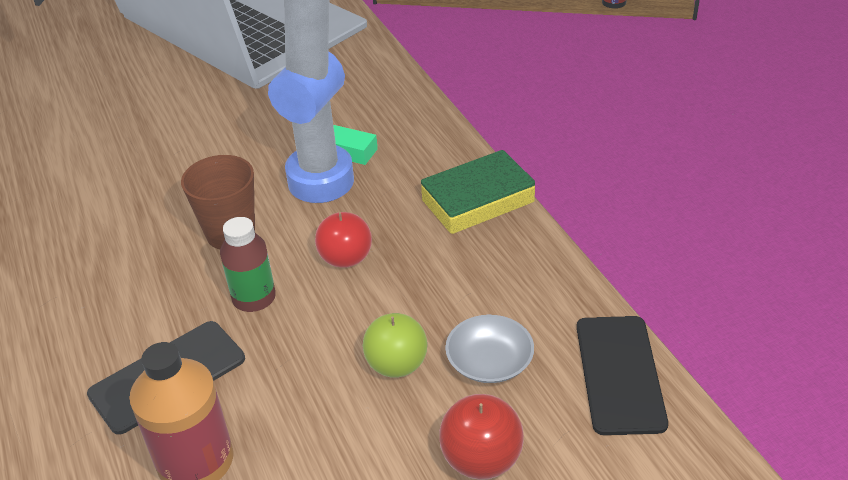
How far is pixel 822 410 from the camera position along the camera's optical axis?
167.7cm

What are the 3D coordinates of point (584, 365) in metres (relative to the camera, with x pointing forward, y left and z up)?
(0.947, -0.154, -0.121)

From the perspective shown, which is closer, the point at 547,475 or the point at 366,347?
the point at 547,475

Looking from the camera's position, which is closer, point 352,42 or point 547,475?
point 547,475

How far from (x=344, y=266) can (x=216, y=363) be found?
0.174 metres

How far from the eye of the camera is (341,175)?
44.95 inches

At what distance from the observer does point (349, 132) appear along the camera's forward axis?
1221mm

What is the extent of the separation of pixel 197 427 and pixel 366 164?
475 millimetres

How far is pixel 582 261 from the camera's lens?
106.4 centimetres

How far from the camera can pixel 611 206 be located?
2.094m

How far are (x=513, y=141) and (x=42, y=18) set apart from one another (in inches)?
43.64

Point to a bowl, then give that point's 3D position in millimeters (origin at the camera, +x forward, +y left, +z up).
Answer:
(489,348), at (972, -65, -107)

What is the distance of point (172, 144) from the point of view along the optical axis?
1.256m

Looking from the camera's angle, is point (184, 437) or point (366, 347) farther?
point (366, 347)

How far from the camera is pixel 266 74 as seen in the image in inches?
53.00

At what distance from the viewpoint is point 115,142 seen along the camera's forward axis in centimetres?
126.5

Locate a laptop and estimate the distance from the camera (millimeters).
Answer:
(222,36), 1301 millimeters

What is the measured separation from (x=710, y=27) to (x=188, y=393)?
215.4 cm

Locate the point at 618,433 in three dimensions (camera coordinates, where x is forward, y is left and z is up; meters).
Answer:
(0.891, -0.176, -0.175)
